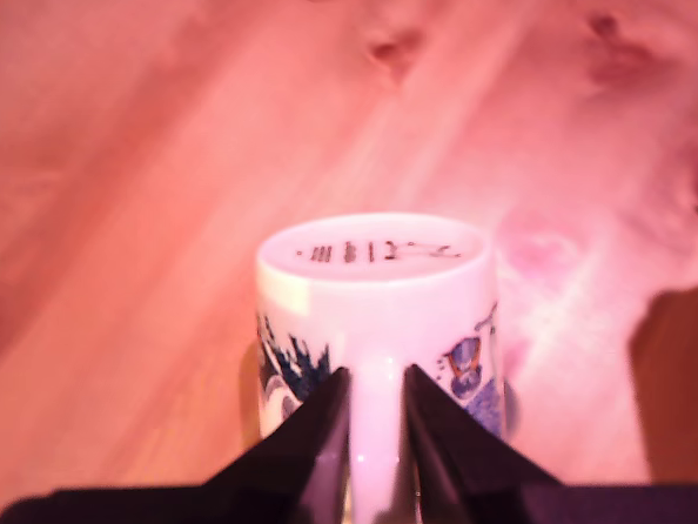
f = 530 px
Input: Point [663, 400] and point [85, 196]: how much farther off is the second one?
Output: 55 mm
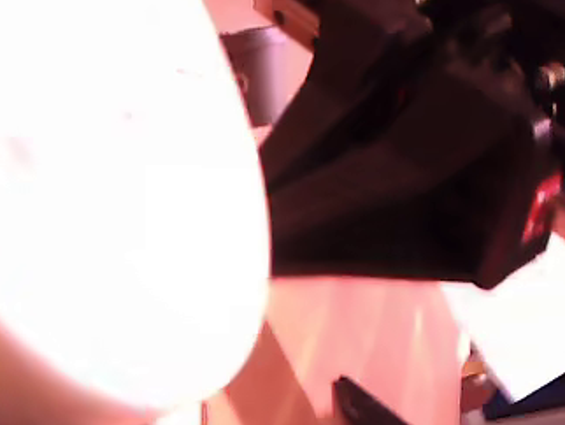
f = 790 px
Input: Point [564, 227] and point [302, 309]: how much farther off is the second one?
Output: 138 mm
